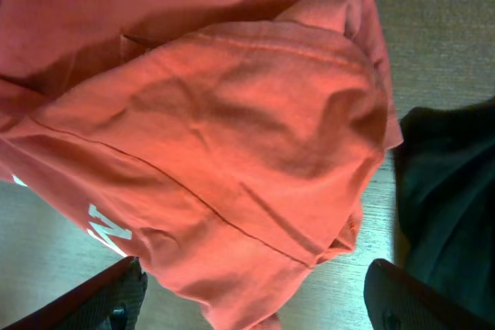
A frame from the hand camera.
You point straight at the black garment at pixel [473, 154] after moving 13.4 centimetres to the right and 0.2 centimetres up.
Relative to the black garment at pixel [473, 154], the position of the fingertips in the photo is lower.
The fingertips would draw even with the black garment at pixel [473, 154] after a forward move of 9.6 centimetres.
